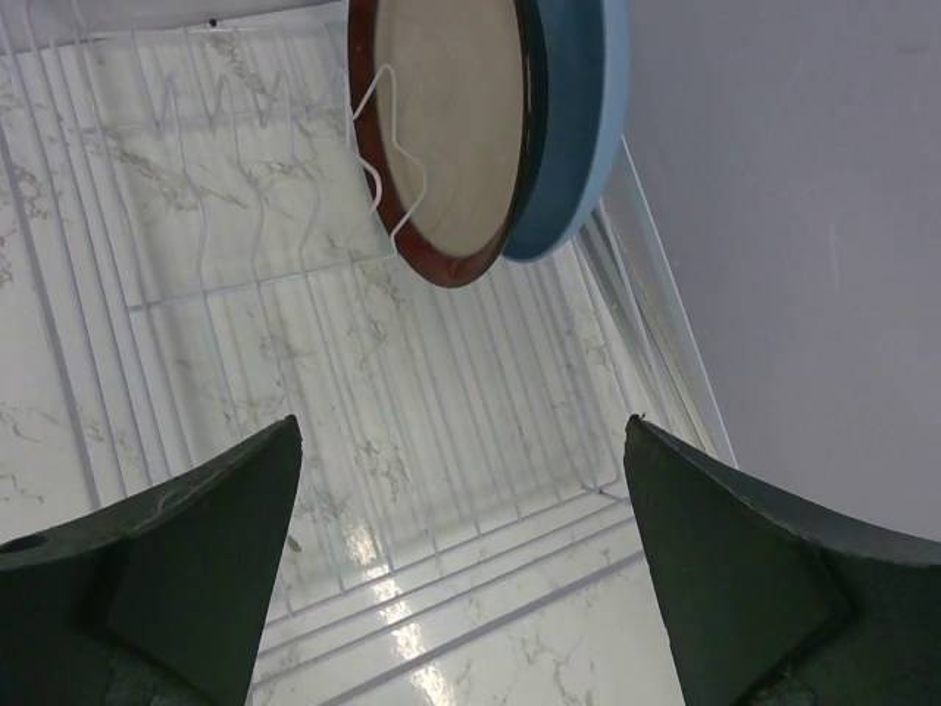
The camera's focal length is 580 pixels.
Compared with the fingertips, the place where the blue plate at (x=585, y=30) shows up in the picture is higher.
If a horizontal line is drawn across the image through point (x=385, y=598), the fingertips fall above it.
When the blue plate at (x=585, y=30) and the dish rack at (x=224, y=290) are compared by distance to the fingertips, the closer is the blue plate.
